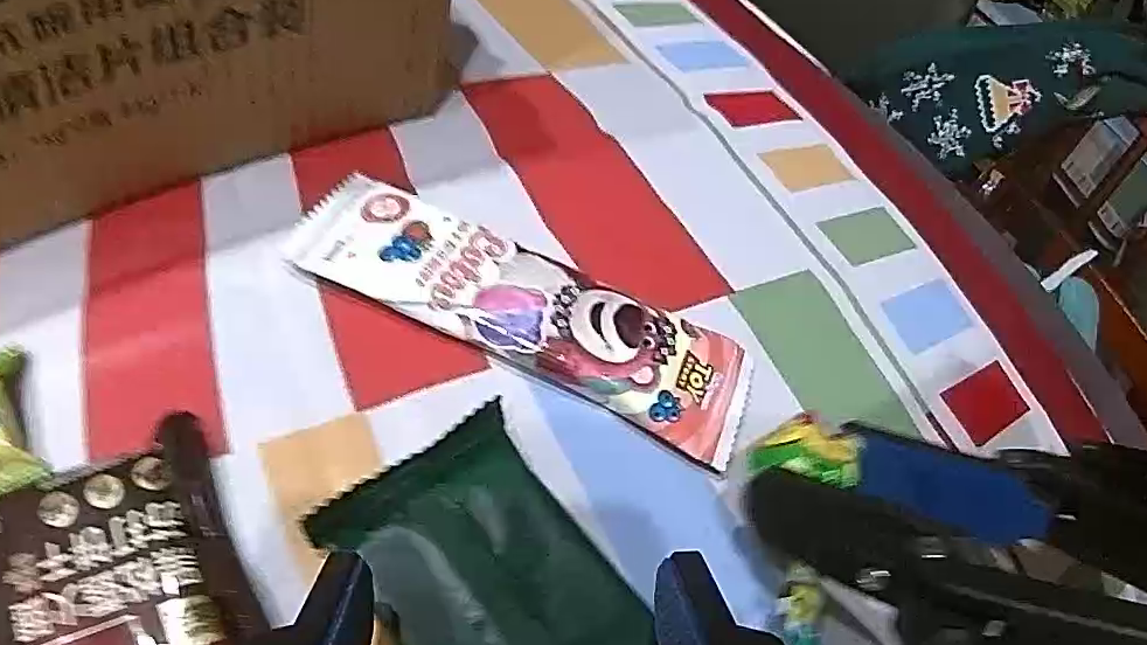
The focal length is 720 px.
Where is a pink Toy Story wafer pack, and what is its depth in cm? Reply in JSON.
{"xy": [522, 318], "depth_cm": 17.7}
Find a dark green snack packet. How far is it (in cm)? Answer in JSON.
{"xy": [511, 622], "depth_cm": 14.0}
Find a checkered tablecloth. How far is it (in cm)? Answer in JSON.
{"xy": [148, 295], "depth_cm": 17.8}
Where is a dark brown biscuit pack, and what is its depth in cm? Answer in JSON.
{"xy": [32, 610], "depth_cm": 11.7}
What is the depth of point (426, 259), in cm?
18.5
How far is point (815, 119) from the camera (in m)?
0.27
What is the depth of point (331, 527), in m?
0.15
